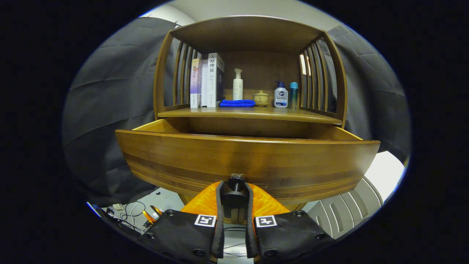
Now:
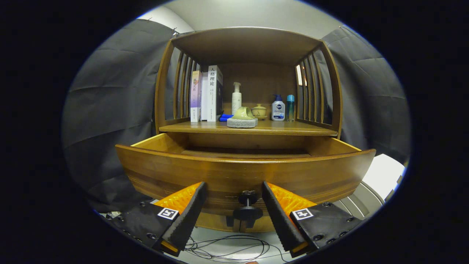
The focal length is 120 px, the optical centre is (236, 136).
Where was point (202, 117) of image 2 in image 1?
[202, 103]
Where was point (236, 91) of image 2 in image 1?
[238, 77]
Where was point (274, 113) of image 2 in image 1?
[276, 100]
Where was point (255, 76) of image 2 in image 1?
[257, 64]
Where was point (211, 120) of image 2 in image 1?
[211, 106]
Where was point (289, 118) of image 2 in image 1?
[292, 105]
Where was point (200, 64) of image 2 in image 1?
[201, 53]
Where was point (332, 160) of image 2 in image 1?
[332, 146]
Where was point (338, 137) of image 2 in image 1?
[342, 126]
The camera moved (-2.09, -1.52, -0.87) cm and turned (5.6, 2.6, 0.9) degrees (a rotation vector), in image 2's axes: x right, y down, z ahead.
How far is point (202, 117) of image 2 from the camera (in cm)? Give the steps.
In image 1: (202, 103)
Lens distortion: too large to triangulate
Depth ≈ 47.7 cm
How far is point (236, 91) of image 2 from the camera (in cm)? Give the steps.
In image 1: (238, 77)
Lens distortion: too large to triangulate
Depth ≈ 50.3 cm
